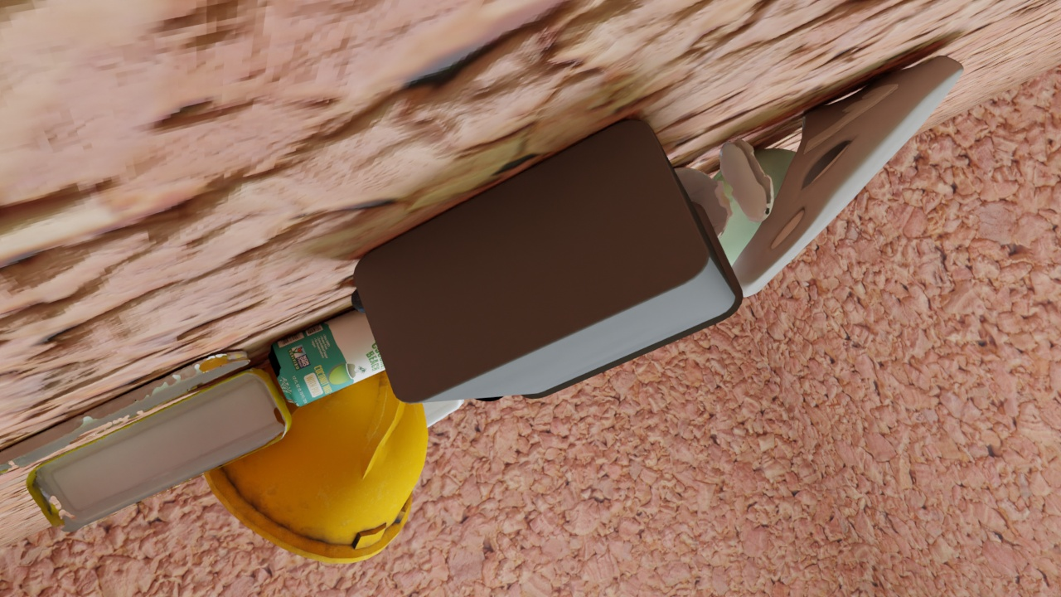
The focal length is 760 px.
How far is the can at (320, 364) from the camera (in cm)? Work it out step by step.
Opposite edges: (277, 378), (374, 339)
True size ≈ 8.4 cm
Apparent size = √((374 − 277)² + (378 − 339)²) = 105 px
Distance from the camera = focal length × true size ÷ apparent size = 760 × 8.4 ÷ 105 = 60.8 cm
